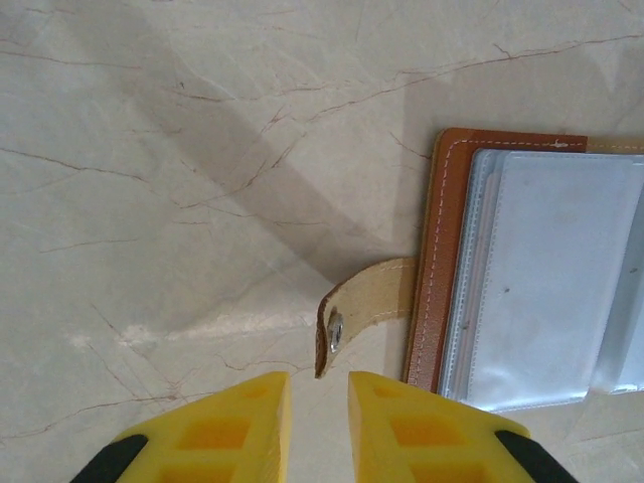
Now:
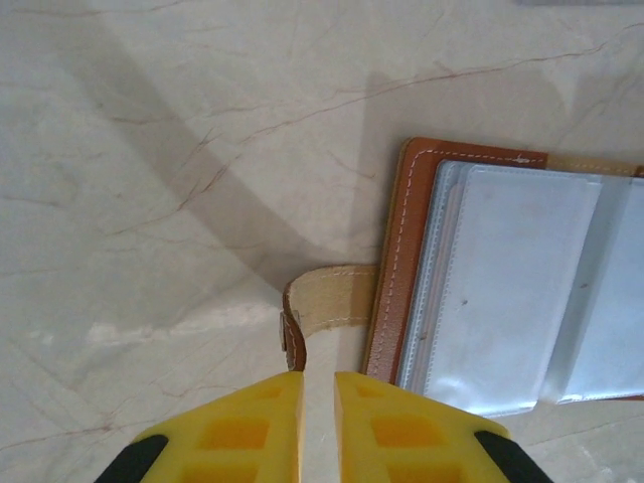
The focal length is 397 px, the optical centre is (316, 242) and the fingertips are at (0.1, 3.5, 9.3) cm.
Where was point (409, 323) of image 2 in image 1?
[450, 312]
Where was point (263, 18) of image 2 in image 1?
[332, 2]
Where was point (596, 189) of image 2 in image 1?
[641, 170]
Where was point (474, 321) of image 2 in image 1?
[518, 309]
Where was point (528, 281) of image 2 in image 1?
[573, 267]
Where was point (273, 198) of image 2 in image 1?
[335, 176]
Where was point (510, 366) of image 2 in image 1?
[558, 355]
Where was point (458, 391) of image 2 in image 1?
[504, 381]
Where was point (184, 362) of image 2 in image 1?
[246, 336]
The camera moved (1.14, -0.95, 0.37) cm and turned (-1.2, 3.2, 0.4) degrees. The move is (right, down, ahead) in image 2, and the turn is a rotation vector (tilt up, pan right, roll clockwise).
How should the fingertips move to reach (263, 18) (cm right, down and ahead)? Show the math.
In image 1: (332, 2)
Lens distortion: small
Corrected for the turn = (332, 2) rotated by (1.2, -3.2, -0.4) degrees = (308, -9)
Disparity in x = 308 − 263 = 45 px
Pixels from centre = 308 − 316 = -8 px
Depth = (focal length × move right − pixels from centre × move ahead) ÷ disparity = (397 × 1.14 − (-8) × 0.37) ÷ 45 = (452.58 − (-2.96)) ÷ 45 = 455.54 ÷ 45 = 10.1 cm
Right of the camera = (x − centre x) × depth ÷ focal length = (263 − 316) × 10.1 ÷ 397 = -1.3 cm
Down from the camera = (y − centre y) × depth ÷ focal length = (18 − 242) × 10.1 ÷ 397 = -5.7 cm
Offset = (right, down, depth) − fingertips = (-1.3, -5.7, 10.1) − (0.1, 3.5, 9.3) = (-1.4, -9.2, 0.8) cm
Between the fingers? no
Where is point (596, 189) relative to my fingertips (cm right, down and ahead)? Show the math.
In image 1: (641, 170)
Lens distortion: small
Corrected for the turn = (641, 170) rotated by (1.2, -3.2, -0.4) degrees = (606, 163)
Disparity in y = 163 − 189 = -26 px
Pixels from centre = 163 − 242 = -79 px
Depth = (focal length × move down − pixels from centre × move ahead) ÷ disparity = (397 × (-0.95) − (-79) × 0.37) ÷ (-26) = (-377.15 − (-29.23)) ÷ (-26) = -347.92 ÷ (-26) = 13.4 cm
Right of the camera = (x − centre x) × depth ÷ focal length = (596 − 316) × 13.4 ÷ 397 = 9.5 cm
Down from the camera = (y − centre y) × depth ÷ focal length = (189 − 242) × 13.4 ÷ 397 = -1.8 cm
Offset = (right, down, depth) − fingertips = (9.5, -1.8, 13.4) − (0.1, 3.5, 9.3) = (9.4, -5.3, 4.1) cm
Between the fingers? no
